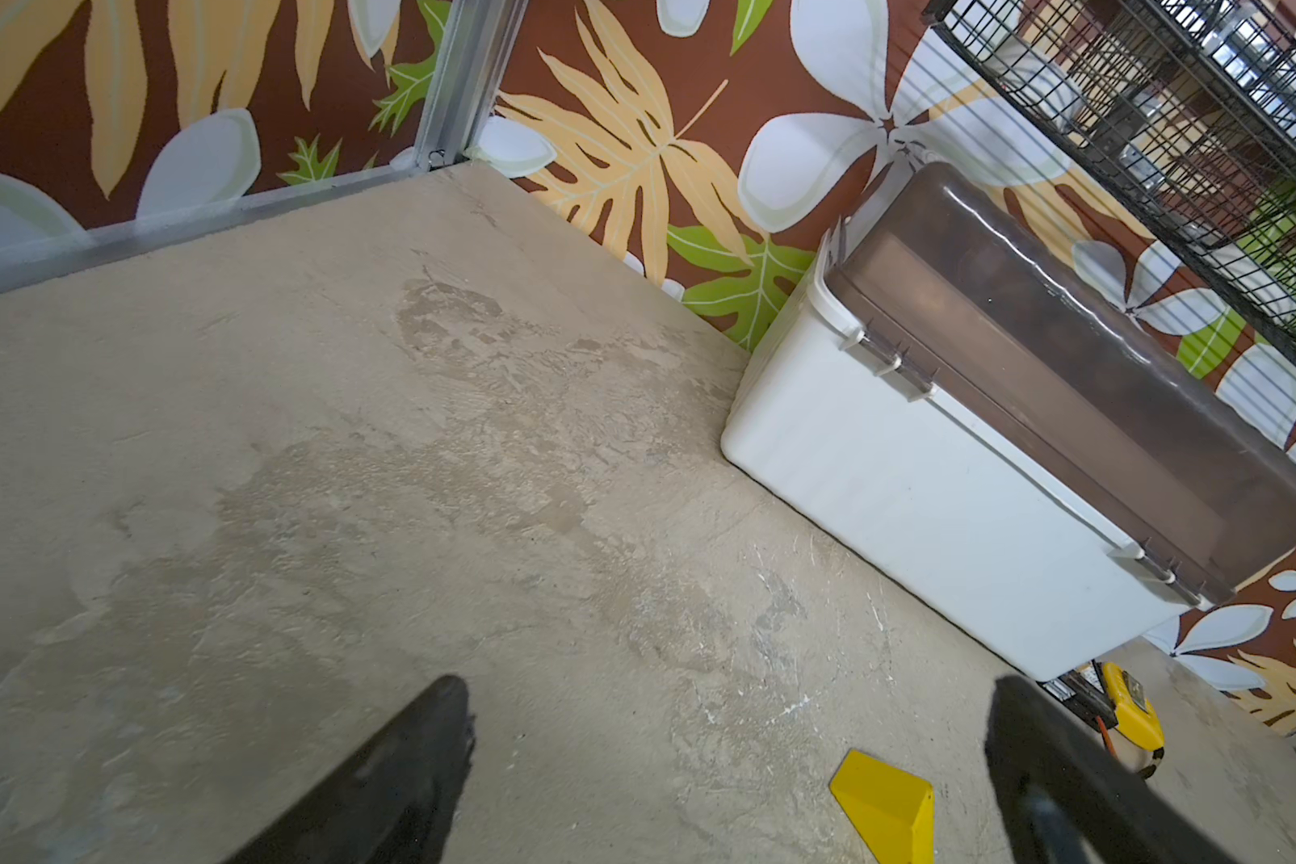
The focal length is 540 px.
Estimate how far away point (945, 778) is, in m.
0.308
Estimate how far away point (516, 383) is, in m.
0.322
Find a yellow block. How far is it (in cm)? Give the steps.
Location: (887, 799)
Edge pixels: (862, 837), (932, 791)
Size in pixels = sqrt((932 - 862)^2 + (837 - 791)^2) = 84 px
Actual size ≈ 3.8 cm
Distance from the camera = focal length * actual size / size in pixels = 540 * 3.8 / 84 = 24.4 cm
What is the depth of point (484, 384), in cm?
30.7
